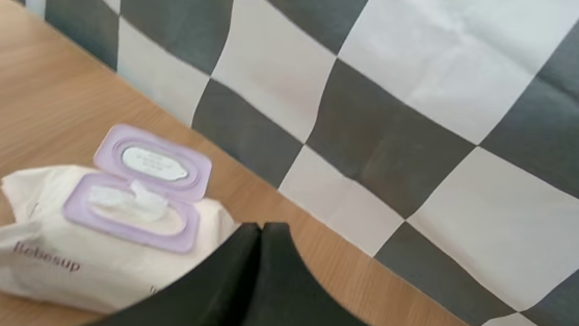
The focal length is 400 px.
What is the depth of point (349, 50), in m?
0.39
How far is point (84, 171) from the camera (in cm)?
37.9
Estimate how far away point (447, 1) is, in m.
0.34
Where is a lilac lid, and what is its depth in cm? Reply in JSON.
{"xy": [132, 153], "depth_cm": 40.8}
